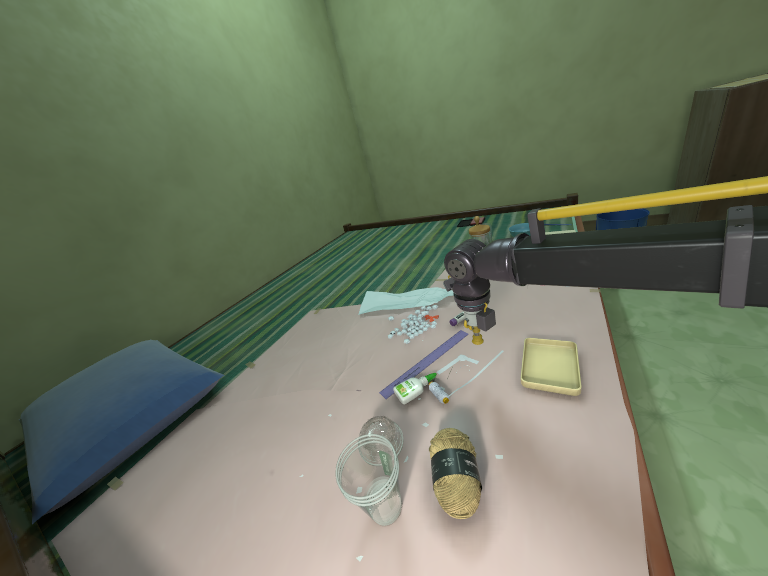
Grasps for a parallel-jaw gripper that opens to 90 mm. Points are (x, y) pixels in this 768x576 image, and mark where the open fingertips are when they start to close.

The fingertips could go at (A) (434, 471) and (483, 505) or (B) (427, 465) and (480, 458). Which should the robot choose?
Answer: B

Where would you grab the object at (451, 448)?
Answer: [[427, 471], [482, 467]]

